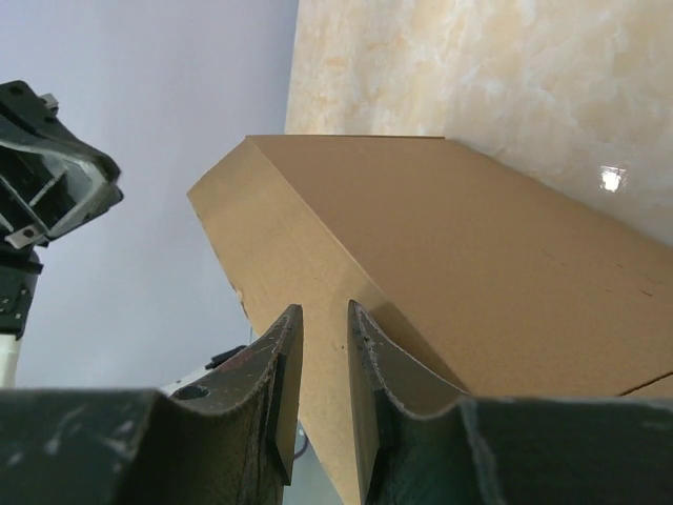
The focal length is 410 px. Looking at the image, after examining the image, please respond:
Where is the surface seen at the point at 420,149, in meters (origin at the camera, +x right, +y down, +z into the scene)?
(0.063, -0.080, 0.312)

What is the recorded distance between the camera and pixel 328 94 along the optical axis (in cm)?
56.9

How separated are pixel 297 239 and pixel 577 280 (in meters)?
0.127

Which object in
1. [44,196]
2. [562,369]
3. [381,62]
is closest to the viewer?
[562,369]

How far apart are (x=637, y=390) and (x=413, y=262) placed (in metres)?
0.086

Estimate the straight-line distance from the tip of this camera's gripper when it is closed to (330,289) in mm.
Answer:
18

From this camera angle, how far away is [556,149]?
0.281m

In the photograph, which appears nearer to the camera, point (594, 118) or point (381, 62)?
point (594, 118)

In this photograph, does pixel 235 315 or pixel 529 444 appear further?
pixel 235 315

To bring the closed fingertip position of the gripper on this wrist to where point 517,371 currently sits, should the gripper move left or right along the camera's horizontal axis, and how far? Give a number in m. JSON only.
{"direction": "right", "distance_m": 0.061}

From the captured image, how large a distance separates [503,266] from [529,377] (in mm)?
63

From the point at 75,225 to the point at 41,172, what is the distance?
40 mm

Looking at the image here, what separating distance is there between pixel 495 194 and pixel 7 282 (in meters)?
0.392

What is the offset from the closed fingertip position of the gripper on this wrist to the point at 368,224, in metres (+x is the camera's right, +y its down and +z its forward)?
(0.018, -0.034, 0.039)

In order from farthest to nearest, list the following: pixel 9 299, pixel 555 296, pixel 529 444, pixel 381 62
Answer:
pixel 381 62
pixel 9 299
pixel 555 296
pixel 529 444

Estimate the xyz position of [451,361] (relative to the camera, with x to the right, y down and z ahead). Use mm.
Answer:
(35, 32, 127)

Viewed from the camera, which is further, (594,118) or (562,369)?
(594,118)

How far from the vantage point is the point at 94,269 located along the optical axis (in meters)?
0.715

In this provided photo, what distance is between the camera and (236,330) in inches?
35.30

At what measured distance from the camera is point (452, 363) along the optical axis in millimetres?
126

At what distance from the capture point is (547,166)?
288 millimetres

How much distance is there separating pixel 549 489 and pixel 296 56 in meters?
0.723

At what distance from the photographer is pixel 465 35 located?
348 mm

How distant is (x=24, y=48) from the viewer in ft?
1.849

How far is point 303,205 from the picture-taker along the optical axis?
0.197 meters

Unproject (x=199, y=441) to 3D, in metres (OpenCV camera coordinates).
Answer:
(-0.015, 0.020, 0.044)

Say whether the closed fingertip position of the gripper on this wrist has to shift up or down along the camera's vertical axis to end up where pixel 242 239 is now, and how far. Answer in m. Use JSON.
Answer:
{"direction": "up", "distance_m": 0.029}
